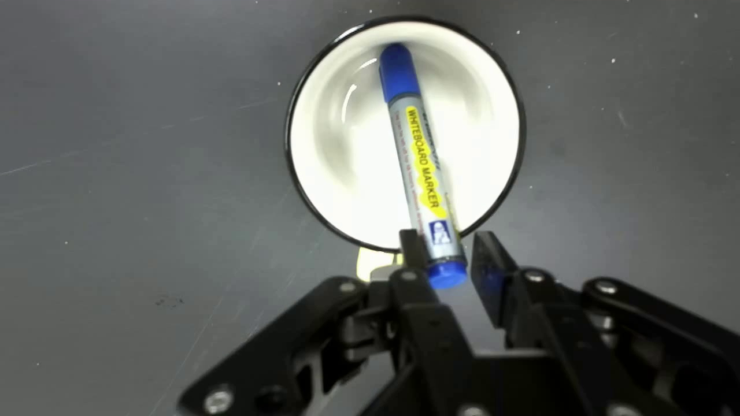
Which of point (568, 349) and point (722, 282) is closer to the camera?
point (568, 349)

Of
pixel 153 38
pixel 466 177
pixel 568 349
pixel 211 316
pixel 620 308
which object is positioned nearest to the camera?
pixel 568 349

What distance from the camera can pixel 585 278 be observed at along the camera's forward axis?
28.5cm

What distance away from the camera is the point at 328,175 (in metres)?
0.179

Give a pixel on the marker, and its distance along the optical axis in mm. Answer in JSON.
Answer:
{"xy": [421, 158], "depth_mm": 180}

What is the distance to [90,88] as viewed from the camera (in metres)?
0.248

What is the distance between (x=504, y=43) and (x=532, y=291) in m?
0.167

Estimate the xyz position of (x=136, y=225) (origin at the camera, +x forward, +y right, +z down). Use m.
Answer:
(0.278, -0.155, 0.010)

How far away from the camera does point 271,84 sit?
246 millimetres

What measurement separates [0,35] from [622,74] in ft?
1.153

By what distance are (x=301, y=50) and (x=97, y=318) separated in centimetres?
23.7

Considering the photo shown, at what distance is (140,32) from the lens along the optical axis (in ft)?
0.778

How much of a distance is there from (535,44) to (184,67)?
0.199 meters

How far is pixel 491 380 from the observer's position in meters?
0.080

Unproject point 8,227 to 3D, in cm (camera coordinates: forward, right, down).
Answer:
(28.0, -23.9, 1.2)

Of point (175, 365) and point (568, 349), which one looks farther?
point (175, 365)

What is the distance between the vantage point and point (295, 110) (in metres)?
0.167

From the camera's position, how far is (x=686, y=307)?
0.292 meters
